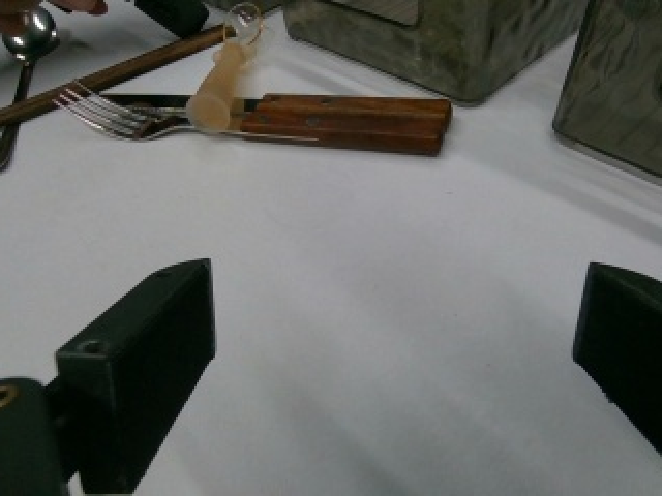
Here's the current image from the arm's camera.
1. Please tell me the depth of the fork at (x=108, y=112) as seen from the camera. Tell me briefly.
Around 26.3 centimeters.
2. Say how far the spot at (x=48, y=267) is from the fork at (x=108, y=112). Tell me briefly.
Close to 11.2 centimeters.
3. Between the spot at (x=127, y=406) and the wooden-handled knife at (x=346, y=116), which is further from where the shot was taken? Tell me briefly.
Looks like the wooden-handled knife at (x=346, y=116).
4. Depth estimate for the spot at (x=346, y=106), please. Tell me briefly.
The camera is 21.9 centimeters from the spot at (x=346, y=106).
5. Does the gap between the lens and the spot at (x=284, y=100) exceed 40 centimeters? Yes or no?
No.
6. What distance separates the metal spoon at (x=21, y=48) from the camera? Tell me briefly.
32.2 centimeters, roughly.
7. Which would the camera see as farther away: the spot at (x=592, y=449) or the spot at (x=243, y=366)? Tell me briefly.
Looks like the spot at (x=243, y=366).
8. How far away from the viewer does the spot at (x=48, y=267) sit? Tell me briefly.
Maybe 19.2 centimeters.
